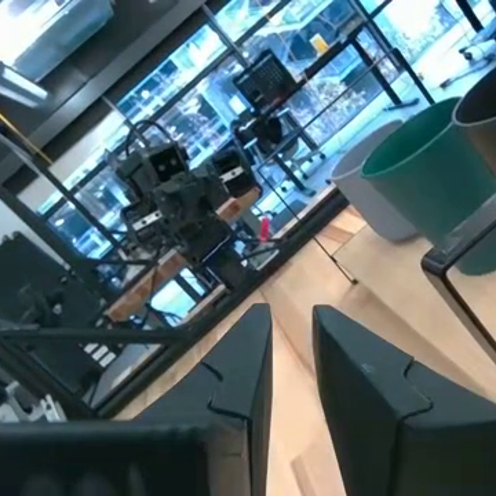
Lining my fingers up with the dark teal tapered cup takes a sideways move of 9 centimeters to the right.
The axial distance from the jaws to the dark teal tapered cup is 18 centimeters.
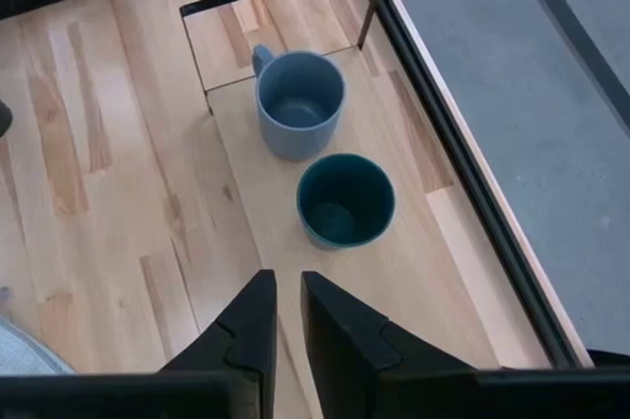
Lining my fingers up with the grey-blue mug at [300, 83] takes a sideways move of 3 centimeters to the right.
The axial distance from the jaws to the grey-blue mug at [300, 83] is 36 centimeters.
